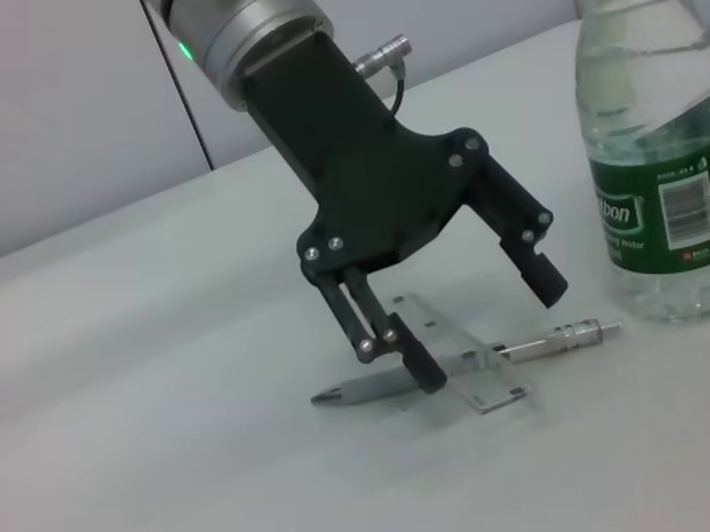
From where the picture was taken, the ruler at pixel 491,385 is about 41.8 centimeters away.
Taking depth into account, point 350,502 and the pen at pixel 571,337 are 12.7 centimeters apart.
In this photo, of the pen at pixel 571,337 and point 132,226, the one closer to the camera is the pen at pixel 571,337.
The distance from the camera to point 204,103 minus the distance to point 709,455 comes out to 49.4 centimeters.
Of point 350,502 and point 569,265, the one with the larger depth is point 569,265.
From where the picture was taken, point 84,93 is about 80.9 centimeters away.
The distance from the camera to point 524,439 is 39.7 centimeters.
